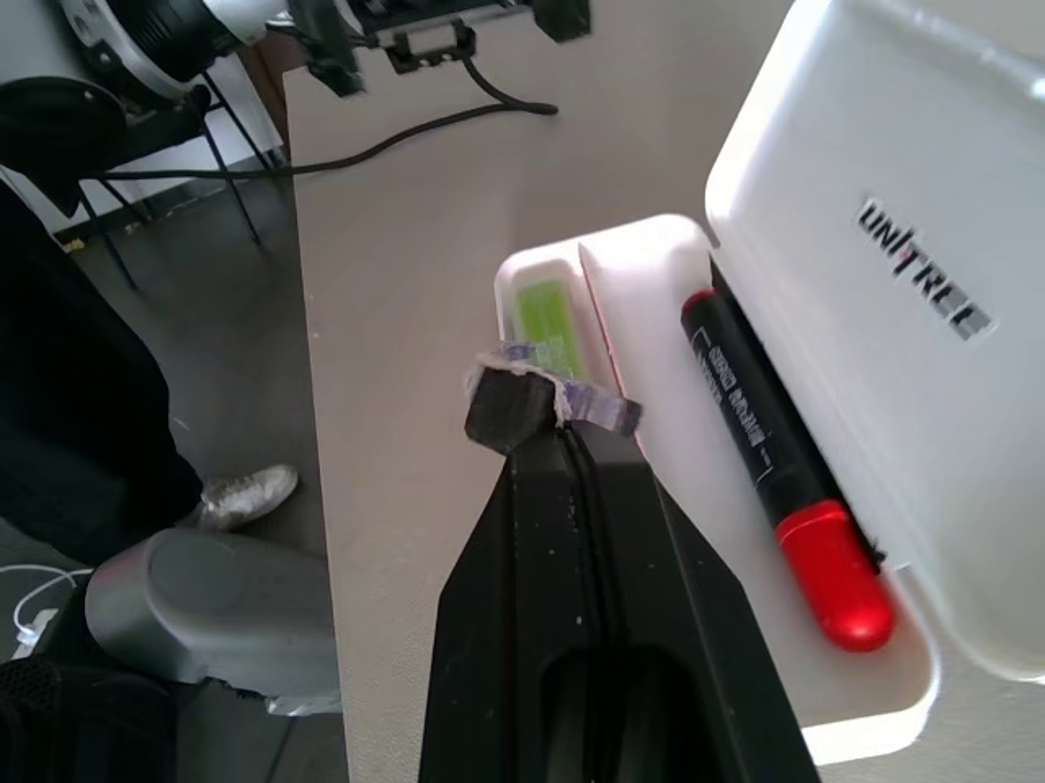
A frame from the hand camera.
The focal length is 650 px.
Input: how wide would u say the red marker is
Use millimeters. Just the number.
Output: 19
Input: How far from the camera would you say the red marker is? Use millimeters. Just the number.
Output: 155
